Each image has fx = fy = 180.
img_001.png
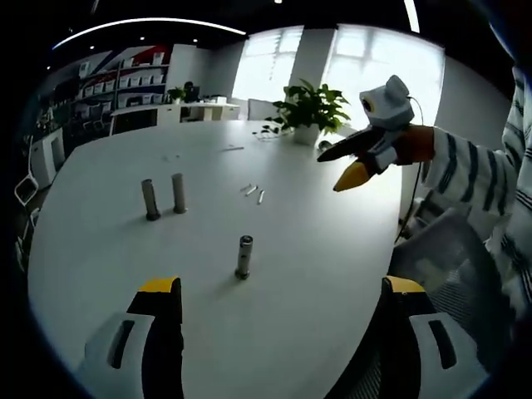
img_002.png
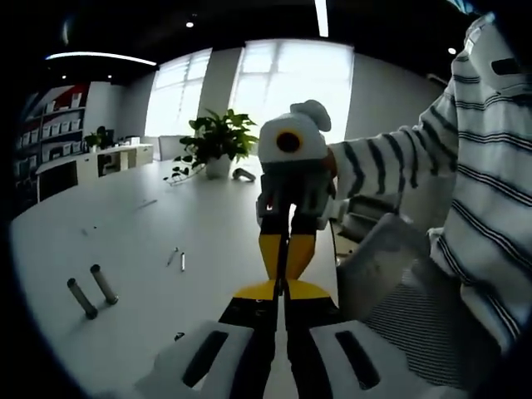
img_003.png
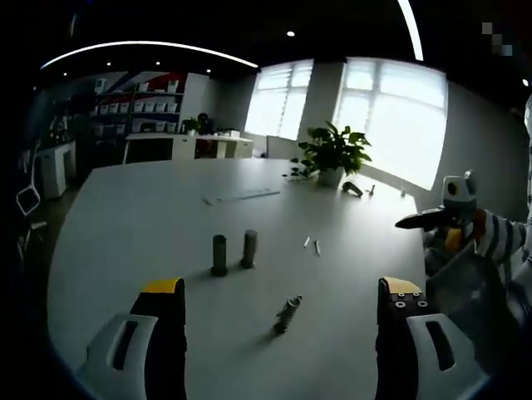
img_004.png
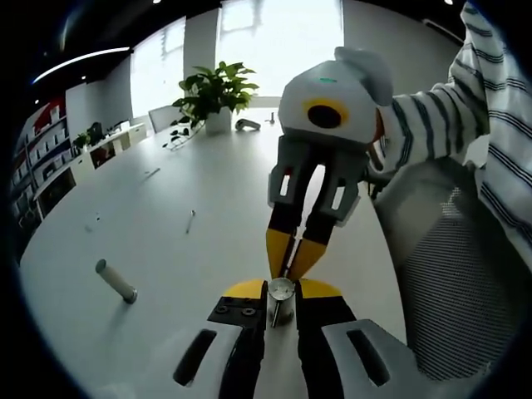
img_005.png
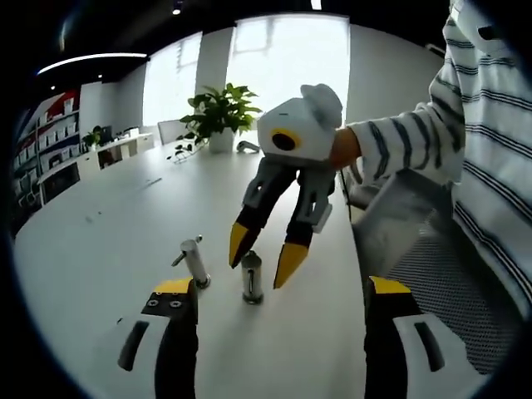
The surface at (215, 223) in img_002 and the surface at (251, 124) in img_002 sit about fifty-eight centimetres from each other.
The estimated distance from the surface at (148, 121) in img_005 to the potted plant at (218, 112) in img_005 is three hundred seventy-two centimetres.
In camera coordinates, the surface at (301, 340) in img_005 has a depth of fourteen centimetres.
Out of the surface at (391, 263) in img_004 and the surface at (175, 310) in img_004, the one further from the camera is the surface at (391, 263) in img_004.
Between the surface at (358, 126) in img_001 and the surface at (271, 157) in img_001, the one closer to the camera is the surface at (271, 157) in img_001.
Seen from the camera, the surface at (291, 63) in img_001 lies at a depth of two hundred fifty-two centimetres.
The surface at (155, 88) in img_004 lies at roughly two hundred twenty-five centimetres from the camera.
